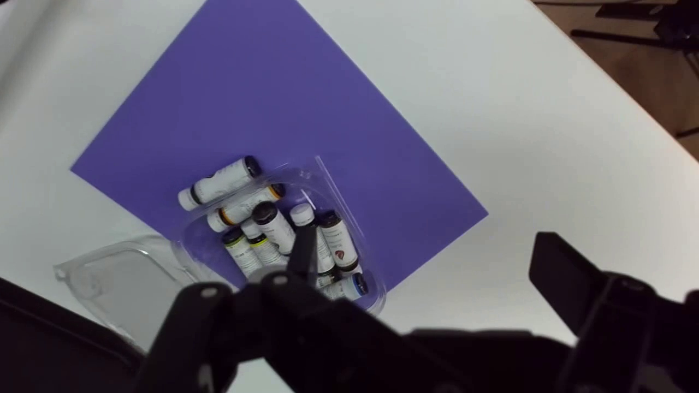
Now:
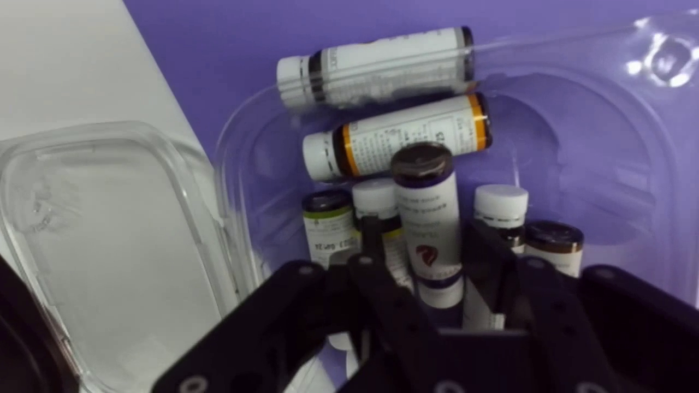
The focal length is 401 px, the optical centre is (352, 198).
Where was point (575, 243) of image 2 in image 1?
[335, 221]
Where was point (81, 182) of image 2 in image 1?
[110, 268]
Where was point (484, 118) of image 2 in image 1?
[273, 189]
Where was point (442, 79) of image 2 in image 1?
[249, 181]
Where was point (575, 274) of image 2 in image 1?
[341, 232]
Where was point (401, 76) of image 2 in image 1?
[232, 185]
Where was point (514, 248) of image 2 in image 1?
[317, 228]
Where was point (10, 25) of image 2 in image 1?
[45, 213]
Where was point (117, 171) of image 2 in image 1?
[126, 258]
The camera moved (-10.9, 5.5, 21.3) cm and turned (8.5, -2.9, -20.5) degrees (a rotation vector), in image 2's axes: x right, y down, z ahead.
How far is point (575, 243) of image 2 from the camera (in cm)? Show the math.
Same point in image 1: (335, 221)
Lens distortion: small
Corrected for the turn = (335, 221) rotated by (-8.5, 2.9, 20.5) degrees = (337, 276)
Shift in x = 337 − 575 = -238 px
Pixels from centre = 337 − 352 = -15 px
Depth = (focal length × move right − pixels from centre × move ahead) ÷ shift = (401 × (-10.9) − (-15) × 21.3) ÷ (-238) = (-4370.9 − (-319.5)) ÷ (-238) = -4051.4 ÷ (-238) = 17.0 cm
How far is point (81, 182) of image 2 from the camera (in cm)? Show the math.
Same point in image 1: (110, 268)
Lens distortion: small
Corrected for the turn = (110, 268) rotated by (-8.5, 2.9, 20.5) degrees = (113, 240)
Shift in y = 240 − 182 = 58 px
Pixels from centre = 240 − 198 = 42 px
Depth = (focal length × move down − pixels from centre × move ahead) ÷ shift = (401 × 5.5 − 42 × 21.3) ÷ 58 = (2205.5 − 894.6) ÷ 58 = 1310.9 ÷ 58 = 22.6 cm
